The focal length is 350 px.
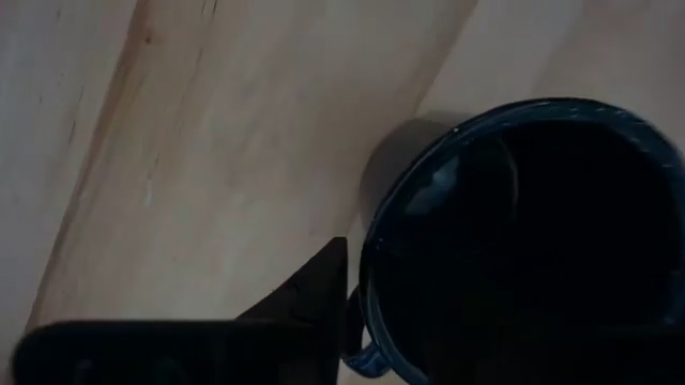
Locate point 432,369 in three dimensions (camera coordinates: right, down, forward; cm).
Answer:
(2.1, 4.2, 8.4)

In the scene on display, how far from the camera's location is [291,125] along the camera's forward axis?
7.06 inches

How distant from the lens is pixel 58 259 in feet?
0.63

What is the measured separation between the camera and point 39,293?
0.20 metres

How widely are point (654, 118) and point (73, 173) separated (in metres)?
0.32

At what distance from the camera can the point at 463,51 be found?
6.86 inches

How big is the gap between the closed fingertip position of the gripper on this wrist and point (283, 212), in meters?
0.10

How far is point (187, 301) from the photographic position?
20.5 centimetres

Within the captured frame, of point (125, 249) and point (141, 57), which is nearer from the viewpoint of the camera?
point (141, 57)

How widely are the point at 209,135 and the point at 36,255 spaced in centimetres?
12.1

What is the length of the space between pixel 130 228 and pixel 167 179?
0.04m

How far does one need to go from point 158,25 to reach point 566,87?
0.21 m

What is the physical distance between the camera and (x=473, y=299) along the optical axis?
66mm

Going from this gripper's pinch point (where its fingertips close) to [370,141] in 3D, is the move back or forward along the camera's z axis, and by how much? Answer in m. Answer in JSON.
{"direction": "forward", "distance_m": 0.075}

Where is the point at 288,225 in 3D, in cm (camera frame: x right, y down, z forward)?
(-3.2, 1.6, 19.5)

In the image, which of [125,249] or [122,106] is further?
[125,249]

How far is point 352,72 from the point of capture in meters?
0.17

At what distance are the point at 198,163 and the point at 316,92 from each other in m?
0.07

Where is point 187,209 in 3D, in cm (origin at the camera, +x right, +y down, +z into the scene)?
(-8.6, 0.7, 18.9)

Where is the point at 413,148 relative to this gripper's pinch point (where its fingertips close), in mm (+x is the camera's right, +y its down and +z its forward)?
(26, -44, 74)

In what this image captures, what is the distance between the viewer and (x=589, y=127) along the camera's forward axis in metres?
0.10

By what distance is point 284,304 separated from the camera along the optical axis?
63mm

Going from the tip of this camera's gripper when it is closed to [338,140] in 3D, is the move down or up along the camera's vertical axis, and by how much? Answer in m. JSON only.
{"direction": "up", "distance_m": 0.048}

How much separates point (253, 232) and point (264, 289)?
0.04 m
